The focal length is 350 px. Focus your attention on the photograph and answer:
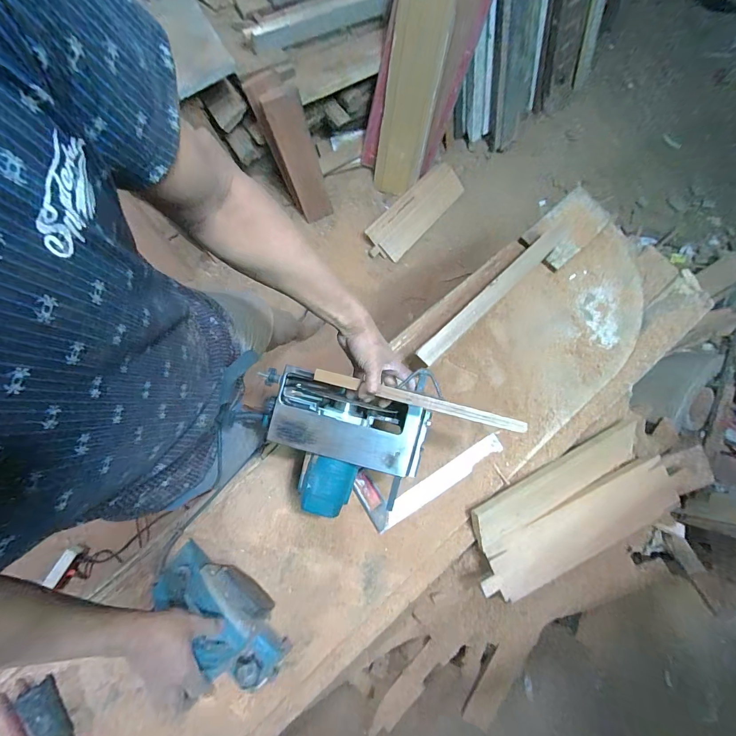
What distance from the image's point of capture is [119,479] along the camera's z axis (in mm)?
292

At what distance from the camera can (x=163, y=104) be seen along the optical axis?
246 millimetres

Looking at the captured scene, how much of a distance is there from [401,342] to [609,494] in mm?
563

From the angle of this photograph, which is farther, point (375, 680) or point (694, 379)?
point (694, 379)

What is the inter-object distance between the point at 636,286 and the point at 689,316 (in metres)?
0.134

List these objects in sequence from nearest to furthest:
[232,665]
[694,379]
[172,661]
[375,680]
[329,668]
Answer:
[172,661]
[232,665]
[329,668]
[375,680]
[694,379]

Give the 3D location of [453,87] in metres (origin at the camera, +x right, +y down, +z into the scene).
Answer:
(0.337, -1.112, 1.396)

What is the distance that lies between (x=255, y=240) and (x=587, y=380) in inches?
28.50

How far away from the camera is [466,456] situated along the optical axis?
74.0 cm

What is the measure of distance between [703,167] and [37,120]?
224.7 cm

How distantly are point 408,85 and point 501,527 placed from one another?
5.209ft

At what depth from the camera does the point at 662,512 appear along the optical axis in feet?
2.584

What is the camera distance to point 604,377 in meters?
0.766

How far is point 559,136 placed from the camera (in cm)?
158.1

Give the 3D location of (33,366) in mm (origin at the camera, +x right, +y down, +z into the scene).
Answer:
(-184, -1, 193)

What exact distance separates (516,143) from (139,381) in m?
1.813

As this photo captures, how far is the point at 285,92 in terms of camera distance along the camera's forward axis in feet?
3.834

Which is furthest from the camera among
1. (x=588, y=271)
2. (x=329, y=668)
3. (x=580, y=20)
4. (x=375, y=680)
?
(x=580, y=20)

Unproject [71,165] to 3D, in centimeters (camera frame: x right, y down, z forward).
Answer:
(-16.3, -11.1, 19.4)

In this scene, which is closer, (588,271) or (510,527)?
(510,527)

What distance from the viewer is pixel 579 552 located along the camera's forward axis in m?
0.751

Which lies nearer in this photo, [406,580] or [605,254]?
[406,580]

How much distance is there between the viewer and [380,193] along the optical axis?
1.599m
